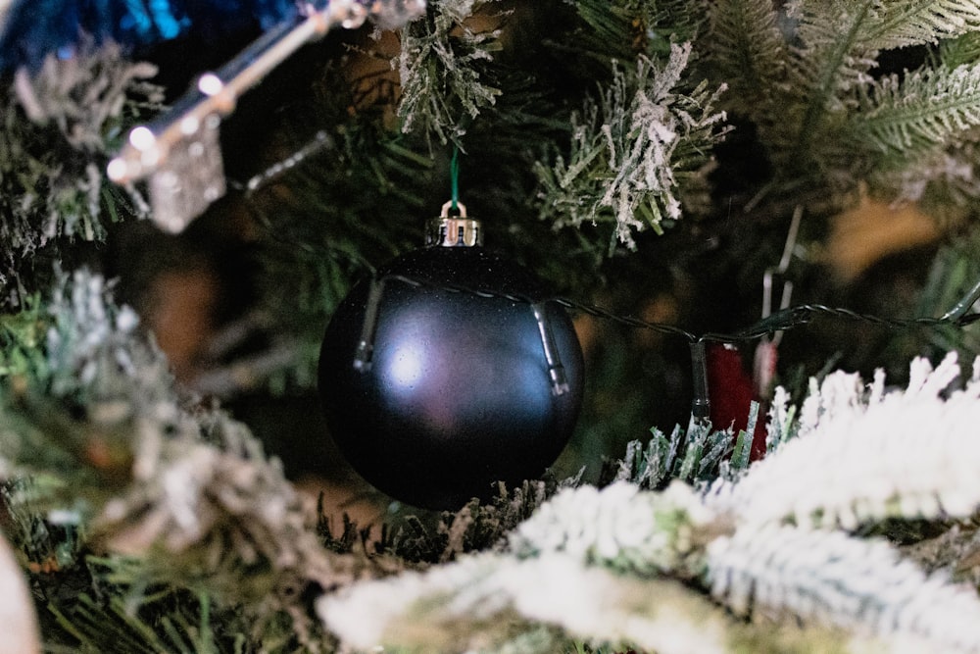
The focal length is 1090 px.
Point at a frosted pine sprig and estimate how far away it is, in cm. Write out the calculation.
Pixel: (617, 527)
Endpoints: (512, 534), (713, 525)
Size in the image = sqrt((713 - 512)^2 + (534 - 525)^2) = 201 px
Real size ≈ 3.8 cm
Depth = focal length * real size / size in the image = 1090 * 3.8 / 201 = 20.6 cm
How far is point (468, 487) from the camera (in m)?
0.27
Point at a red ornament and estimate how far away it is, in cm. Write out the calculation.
Pixel: (737, 391)
Endpoints: (727, 343), (752, 460)
Size in the image = sqrt((752 - 727)^2 + (460 - 343)^2) = 120 px
Real size ≈ 3.2 cm
Depth = focal length * real size / size in the image = 1090 * 3.2 / 120 = 29.1 cm
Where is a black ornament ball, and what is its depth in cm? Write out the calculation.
Pixel: (449, 377)
Endpoints: (327, 412), (576, 339)
Size in the image = sqrt((576 - 327)^2 + (412 - 339)^2) = 259 px
Real size ≈ 6.2 cm
Depth = focal length * real size / size in the image = 1090 * 6.2 / 259 = 26.1 cm
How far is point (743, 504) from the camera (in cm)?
21.4
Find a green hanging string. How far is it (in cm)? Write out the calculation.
Pixel: (455, 177)
Endpoints: (455, 145), (455, 210)
Size in the image = 210 - 145 = 65 px
Real size ≈ 1.7 cm
Depth = focal length * real size / size in the image = 1090 * 1.7 / 65 = 28.5 cm
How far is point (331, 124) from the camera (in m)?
0.31
